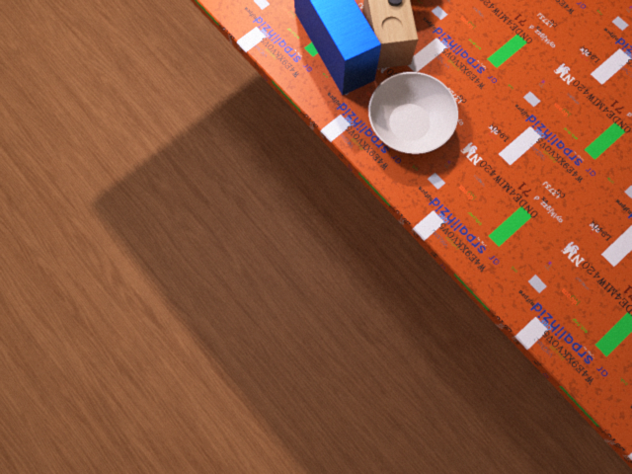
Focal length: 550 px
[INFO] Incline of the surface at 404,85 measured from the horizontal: 46 degrees
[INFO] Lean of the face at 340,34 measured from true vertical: 90 degrees
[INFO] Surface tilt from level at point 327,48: 90 degrees
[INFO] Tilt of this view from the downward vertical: 15 degrees
